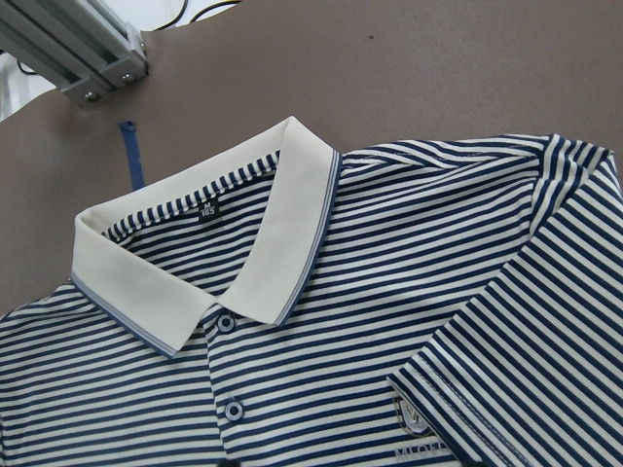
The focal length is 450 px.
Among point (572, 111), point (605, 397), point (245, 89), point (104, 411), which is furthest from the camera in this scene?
point (245, 89)

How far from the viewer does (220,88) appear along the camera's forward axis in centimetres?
32.2

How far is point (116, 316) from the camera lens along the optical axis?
0.926 ft

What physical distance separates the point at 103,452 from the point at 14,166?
23.2 cm

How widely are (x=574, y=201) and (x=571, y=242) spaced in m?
0.020

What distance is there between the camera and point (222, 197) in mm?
289

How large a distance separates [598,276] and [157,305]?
0.241m

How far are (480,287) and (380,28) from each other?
0.593 ft

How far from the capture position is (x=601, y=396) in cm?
20.1

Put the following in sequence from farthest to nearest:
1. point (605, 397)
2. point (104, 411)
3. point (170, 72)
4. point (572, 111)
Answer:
point (170, 72) → point (104, 411) → point (572, 111) → point (605, 397)

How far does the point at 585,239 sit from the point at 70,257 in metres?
0.321

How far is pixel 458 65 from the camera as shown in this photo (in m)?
0.277

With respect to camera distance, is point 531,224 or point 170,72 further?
point 170,72

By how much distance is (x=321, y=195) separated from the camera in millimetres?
266

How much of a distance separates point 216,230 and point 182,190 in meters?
0.036

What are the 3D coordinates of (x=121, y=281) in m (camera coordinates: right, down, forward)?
(-0.122, 0.031, 0.286)

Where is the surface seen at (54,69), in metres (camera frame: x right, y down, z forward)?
(-0.180, -0.113, 0.313)

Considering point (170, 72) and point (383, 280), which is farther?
point (170, 72)

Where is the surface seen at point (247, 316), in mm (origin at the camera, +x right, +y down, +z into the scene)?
(-37, 49, 259)

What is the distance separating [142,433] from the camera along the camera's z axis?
26.8 cm

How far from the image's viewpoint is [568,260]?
219 millimetres

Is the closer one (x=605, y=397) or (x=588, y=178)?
(x=605, y=397)

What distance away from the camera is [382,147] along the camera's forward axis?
0.265 m
